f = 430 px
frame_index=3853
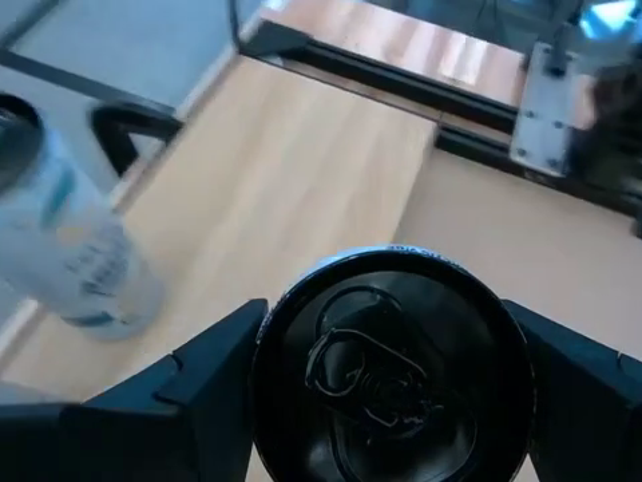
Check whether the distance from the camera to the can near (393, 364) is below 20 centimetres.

yes

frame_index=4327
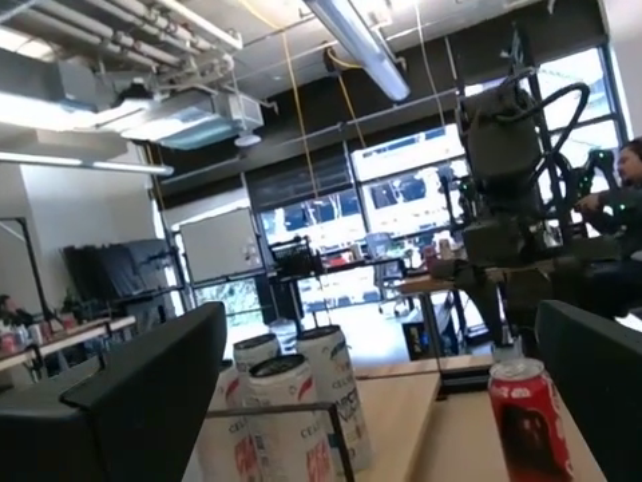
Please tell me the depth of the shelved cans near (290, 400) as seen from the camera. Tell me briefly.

About 37.4 centimetres from the camera.

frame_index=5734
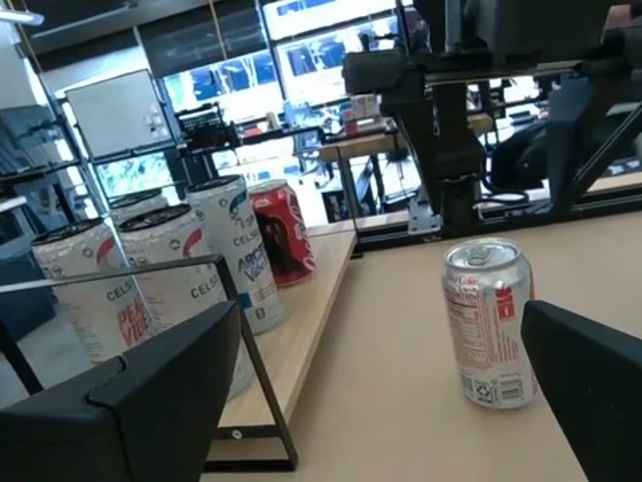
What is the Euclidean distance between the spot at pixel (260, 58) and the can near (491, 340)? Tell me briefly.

Looks like 441.8 centimetres.

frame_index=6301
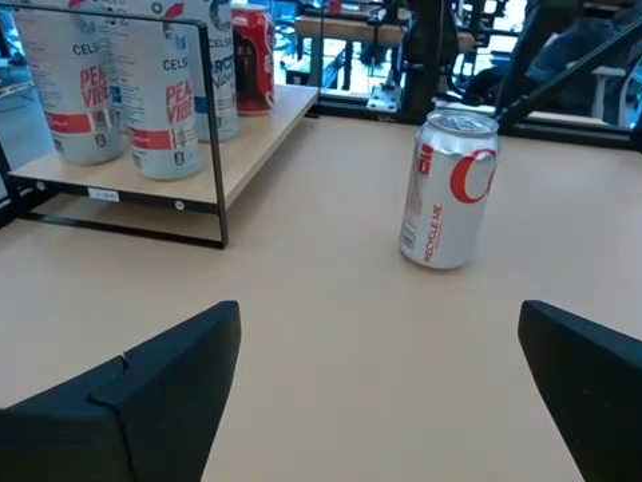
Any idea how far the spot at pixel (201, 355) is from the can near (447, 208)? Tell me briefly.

29.6 centimetres or so.

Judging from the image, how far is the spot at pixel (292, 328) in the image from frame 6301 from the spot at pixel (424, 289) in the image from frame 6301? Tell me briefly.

I'd say 12.0 centimetres.

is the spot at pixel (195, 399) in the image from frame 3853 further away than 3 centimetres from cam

yes

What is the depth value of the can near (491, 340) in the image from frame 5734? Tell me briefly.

30.7 centimetres.

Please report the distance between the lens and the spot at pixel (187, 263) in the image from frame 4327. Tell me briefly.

Depth: 502.3 centimetres.

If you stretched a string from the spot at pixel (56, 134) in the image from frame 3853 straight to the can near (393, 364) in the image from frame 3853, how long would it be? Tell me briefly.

They're about 15.4 centimetres apart.

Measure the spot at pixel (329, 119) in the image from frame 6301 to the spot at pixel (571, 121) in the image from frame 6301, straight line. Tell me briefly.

Looks like 42.6 centimetres.

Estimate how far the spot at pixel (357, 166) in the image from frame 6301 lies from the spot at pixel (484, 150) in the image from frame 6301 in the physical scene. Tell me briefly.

They're about 27.0 centimetres apart.

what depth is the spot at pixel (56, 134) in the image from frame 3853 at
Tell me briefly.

Somewhere near 16.6 centimetres.

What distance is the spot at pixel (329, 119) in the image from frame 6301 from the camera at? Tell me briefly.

Its depth is about 74.7 centimetres.

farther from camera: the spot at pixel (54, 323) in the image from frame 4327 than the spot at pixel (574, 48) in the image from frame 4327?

no

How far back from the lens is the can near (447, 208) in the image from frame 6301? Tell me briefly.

34.8 centimetres.

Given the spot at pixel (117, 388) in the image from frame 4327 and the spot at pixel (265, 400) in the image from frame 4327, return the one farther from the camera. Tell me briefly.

The farther one is the spot at pixel (265, 400) in the image from frame 4327.

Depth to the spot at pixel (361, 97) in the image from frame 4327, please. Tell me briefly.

About 484.3 centimetres from the camera.

